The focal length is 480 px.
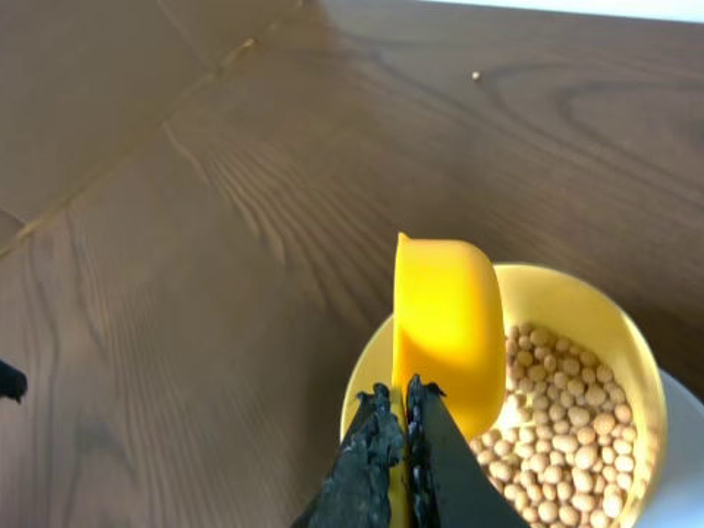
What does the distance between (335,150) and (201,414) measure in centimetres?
27.2

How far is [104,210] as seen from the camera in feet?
2.22

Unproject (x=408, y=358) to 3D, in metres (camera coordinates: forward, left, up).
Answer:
(0.117, -0.014, -0.023)

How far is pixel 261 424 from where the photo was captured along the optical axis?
0.32 m

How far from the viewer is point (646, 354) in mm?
147

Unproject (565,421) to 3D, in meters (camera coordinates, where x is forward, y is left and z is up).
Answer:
(0.178, -0.083, -0.061)

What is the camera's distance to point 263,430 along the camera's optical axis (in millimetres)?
319

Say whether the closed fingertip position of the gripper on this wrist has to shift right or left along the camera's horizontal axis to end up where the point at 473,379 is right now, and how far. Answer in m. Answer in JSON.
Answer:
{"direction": "right", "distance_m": 0.023}

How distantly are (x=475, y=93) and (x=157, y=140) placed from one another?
0.52 metres

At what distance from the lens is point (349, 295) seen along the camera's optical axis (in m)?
0.35

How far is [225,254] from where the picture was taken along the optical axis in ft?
1.53

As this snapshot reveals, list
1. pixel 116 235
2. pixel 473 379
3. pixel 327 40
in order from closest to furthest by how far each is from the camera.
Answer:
pixel 473 379, pixel 116 235, pixel 327 40

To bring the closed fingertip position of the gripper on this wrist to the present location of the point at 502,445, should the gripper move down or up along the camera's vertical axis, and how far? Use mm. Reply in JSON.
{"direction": "down", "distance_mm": 38}

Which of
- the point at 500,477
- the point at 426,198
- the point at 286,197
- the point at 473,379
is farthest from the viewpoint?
the point at 286,197

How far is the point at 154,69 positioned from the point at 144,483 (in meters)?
0.63

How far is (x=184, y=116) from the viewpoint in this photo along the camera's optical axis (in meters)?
0.74

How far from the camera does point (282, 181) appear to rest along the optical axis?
495mm

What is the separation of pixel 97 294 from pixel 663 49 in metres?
0.59

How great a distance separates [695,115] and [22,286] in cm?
75.9

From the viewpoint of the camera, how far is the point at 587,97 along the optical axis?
34.9cm

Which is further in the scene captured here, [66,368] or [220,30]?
[220,30]

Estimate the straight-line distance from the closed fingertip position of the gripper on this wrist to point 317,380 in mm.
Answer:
231

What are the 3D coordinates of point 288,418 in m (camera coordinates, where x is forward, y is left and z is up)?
(0.315, 0.041, -0.101)

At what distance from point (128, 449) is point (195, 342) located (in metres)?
0.09

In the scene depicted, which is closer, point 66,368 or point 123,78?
point 66,368

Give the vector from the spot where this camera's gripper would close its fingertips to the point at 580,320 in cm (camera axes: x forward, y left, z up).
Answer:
(8.3, -8.2, 1.2)

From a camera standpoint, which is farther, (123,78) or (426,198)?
(123,78)
